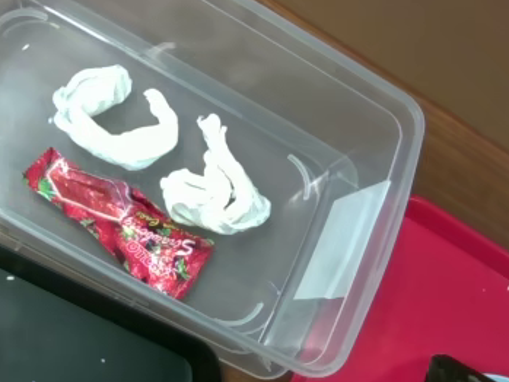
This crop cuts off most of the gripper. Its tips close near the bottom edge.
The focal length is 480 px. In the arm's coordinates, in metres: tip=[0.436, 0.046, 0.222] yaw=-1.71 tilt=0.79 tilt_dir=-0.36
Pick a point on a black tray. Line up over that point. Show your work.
Black tray: pixel (96, 379)
Spot straight below the gripper: (114, 368)
Gap right in the picture: about -0.011 m
Gap up in the picture: about -0.008 m
Picture right, in the arm's axes = (cos(yaw), sin(yaw)) = (cos(-1.71), sin(-1.71)) = (-0.139, -0.990)
Picture up, in the arm's axes = (-sin(yaw), cos(yaw)) = (0.990, -0.139)
Move = gap right * picture right + gap up * picture up = -0.011 * (-0.139, -0.990) + (-0.008) * (0.990, -0.139) = (-0.006, 0.012) m
Target = tip + move = (0.436, 0.046) + (-0.006, 0.012) = (0.430, 0.058) m
Distance to move = sqrt((-0.006)^2 + 0.012^2) = 0.013 m
Lined up before the move (within 0.02 m)? 0.013 < 0.02, so yes
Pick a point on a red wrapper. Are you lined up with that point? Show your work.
Red wrapper: pixel (158, 250)
Spot straight below the gripper: (114, 368)
Gap right in the picture: about 0.024 m
Gap up in the picture: about 0.077 m
Picture right, in the arm's axes = (cos(yaw), sin(yaw)) = (cos(-1.71), sin(-1.71)) = (-0.139, -0.990)
Picture up, in the arm's axes = (-sin(yaw), cos(yaw)) = (0.990, -0.139)
Move = gap right * picture right + gap up * picture up = 0.024 * (-0.139, -0.990) + 0.077 * (0.990, -0.139) = (0.073, -0.034) m
Target = tip + move = (0.436, 0.046) + (0.073, -0.034) = (0.509, 0.012) m
Distance to move = sqrt(0.073^2 + (-0.034)^2) = 0.081 m
Lined up (within 0.02 m)? 0.081 >= 0.02, so no
